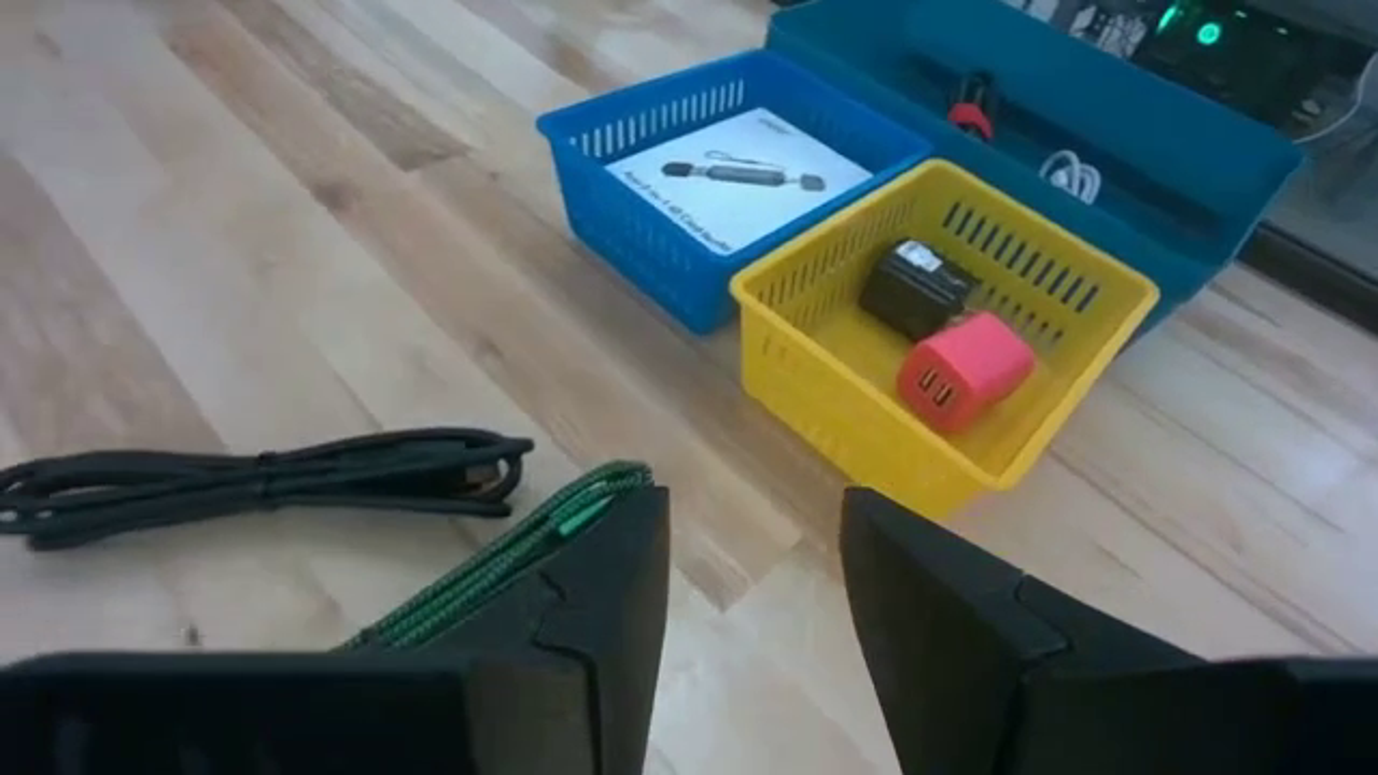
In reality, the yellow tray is 11.4cm wide.
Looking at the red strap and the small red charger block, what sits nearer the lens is the small red charger block.
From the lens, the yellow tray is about 30.7cm away.
